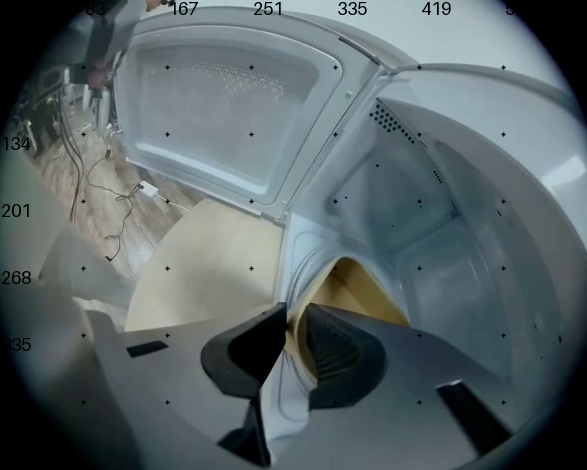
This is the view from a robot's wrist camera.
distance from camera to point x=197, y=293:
6 inches
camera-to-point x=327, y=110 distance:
4 inches
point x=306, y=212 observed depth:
8 inches
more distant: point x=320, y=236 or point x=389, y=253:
point x=389, y=253
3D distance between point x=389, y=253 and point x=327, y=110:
12 inches
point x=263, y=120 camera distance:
5 inches
